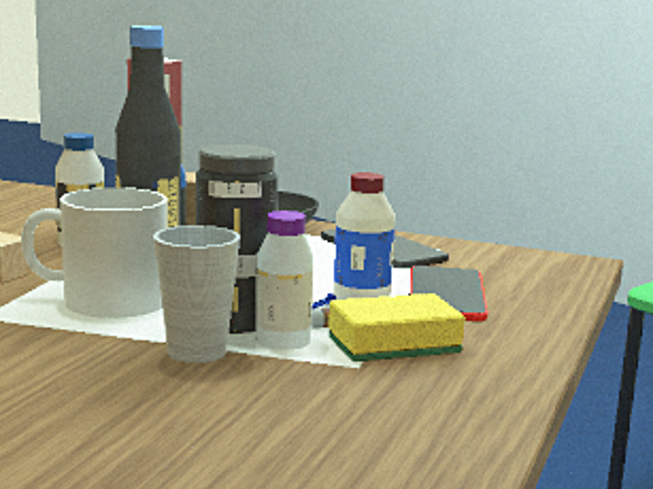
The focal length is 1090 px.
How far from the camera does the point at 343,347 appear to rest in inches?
33.89

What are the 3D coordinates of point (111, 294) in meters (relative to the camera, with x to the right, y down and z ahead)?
(-0.181, 0.042, 0.918)

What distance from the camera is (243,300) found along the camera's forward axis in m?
0.89

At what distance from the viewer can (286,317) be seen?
2.814ft

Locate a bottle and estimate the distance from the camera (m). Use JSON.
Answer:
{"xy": [364, 241], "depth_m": 0.969}

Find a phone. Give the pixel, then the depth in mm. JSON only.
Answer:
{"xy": [451, 288], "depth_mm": 1017}

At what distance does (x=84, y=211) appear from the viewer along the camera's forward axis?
35.56 inches

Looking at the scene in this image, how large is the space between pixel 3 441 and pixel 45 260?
0.42 meters

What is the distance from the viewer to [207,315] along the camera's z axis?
2.686 feet

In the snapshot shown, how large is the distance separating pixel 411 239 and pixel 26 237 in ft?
1.47

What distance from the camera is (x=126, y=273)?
3.007ft

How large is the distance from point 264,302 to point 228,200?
0.09 m

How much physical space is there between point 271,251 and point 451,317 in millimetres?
153

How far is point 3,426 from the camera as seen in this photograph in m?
0.71

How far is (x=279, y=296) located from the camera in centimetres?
85.3

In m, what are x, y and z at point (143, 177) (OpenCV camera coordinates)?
(-0.168, -0.061, 1.010)
